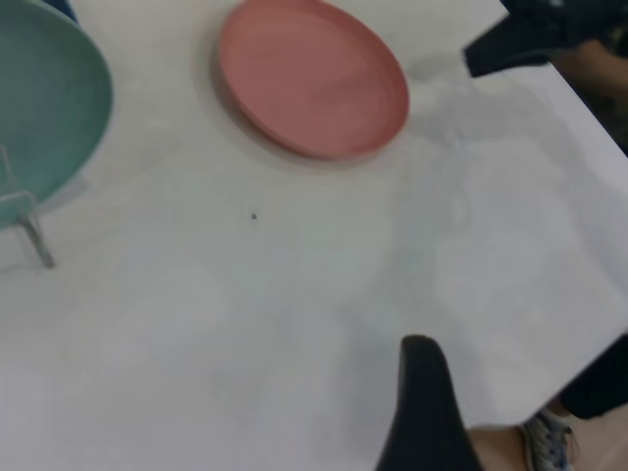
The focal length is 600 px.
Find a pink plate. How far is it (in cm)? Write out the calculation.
Location: (310, 74)
Endpoints: (229, 17), (394, 135)
Span in pixels = sqrt((394 - 229)^2 + (135 - 17)^2) = 203 px
True span: about 19.5 cm
Distance from the camera = focal length * true span / span in pixels = 600 * 19.5 / 203 = 57.6 cm
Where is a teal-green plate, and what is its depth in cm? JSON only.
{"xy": [55, 78], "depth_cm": 37.1}
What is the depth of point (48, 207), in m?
0.436
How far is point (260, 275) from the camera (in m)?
0.479
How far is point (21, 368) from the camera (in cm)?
38.0
